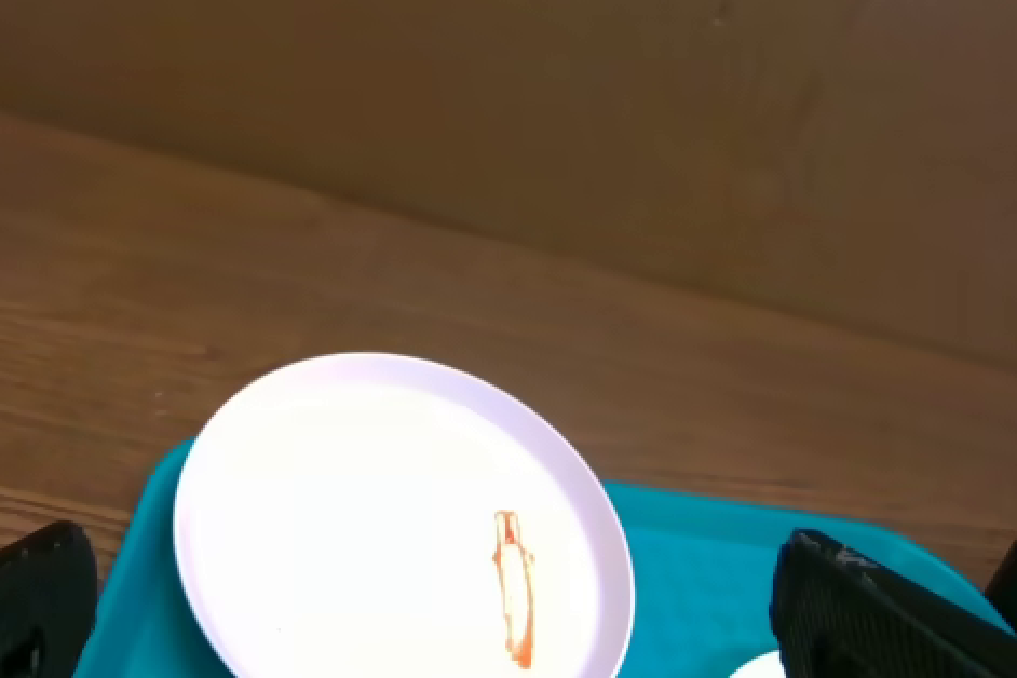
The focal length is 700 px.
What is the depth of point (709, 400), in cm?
48.3
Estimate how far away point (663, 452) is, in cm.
41.8
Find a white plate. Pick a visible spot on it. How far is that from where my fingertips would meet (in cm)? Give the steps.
Where the fingertips would meet: at (428, 561), depth: about 9.5 cm
White plate: at (361, 460), depth: about 32.5 cm
Forward = object depth - fingertip depth = 32.5 - 9.5 = 23.0 cm
Right of the fingertips: about -3.3 cm
Down from the fingertips: about 3.5 cm
Distance = sqrt(forward^2 + right^2 + down^2) = sqrt(23.0^2 + (-3.3)^2 + 3.5^2) = 23.5 cm
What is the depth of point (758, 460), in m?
0.435
